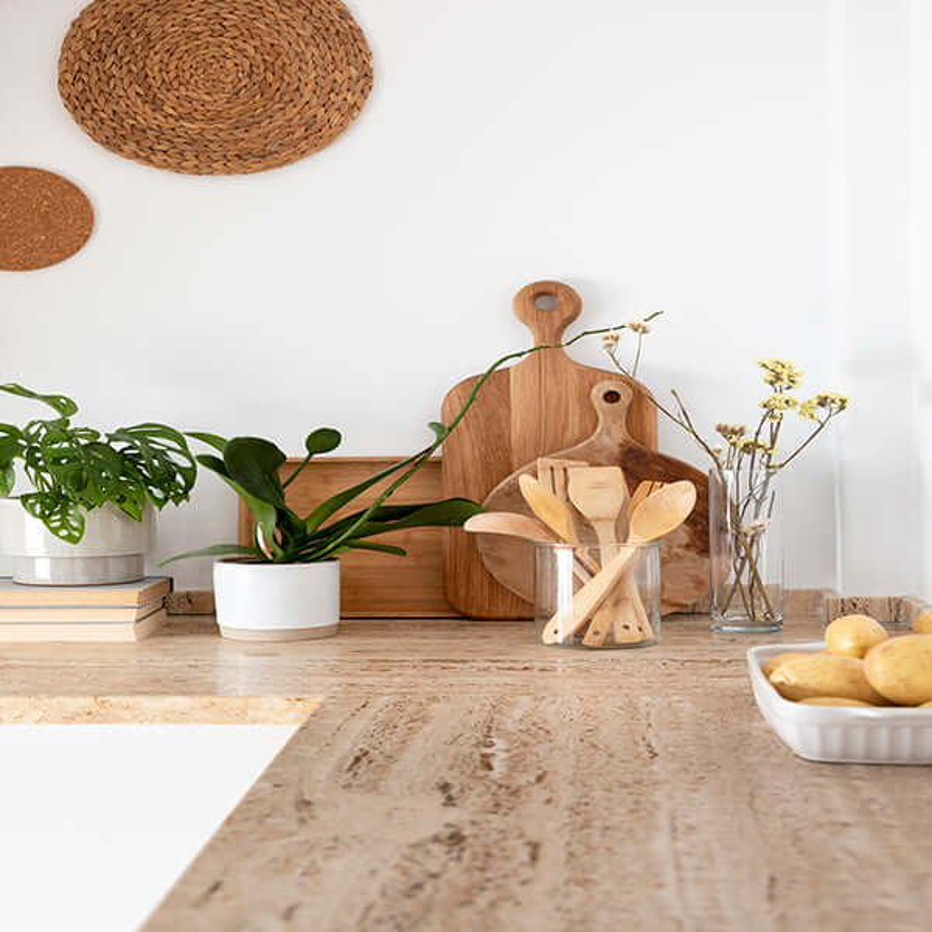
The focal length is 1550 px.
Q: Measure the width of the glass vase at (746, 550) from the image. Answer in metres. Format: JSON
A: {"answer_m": 0.088}
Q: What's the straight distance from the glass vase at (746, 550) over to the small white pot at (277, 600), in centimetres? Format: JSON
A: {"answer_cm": 57.6}
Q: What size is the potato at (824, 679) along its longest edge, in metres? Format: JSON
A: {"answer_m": 0.101}
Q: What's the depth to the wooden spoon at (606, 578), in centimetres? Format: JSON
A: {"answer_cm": 179.9}
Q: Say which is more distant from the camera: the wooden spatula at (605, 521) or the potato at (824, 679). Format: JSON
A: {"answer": "wooden spatula"}
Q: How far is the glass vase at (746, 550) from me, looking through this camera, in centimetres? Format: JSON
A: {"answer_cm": 191.1}
